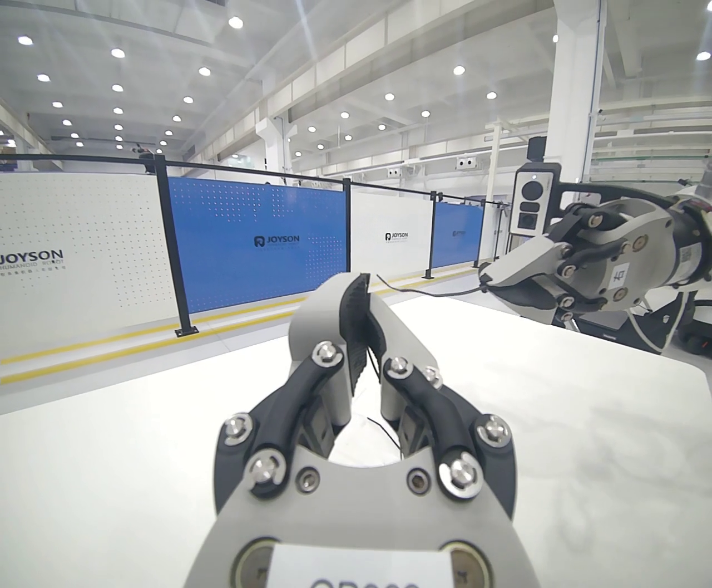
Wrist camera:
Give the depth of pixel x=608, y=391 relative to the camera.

Around 0.359 metres.

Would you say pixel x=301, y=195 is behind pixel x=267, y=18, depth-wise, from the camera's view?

No.

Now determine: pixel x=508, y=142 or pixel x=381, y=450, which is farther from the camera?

Pixel x=508, y=142.

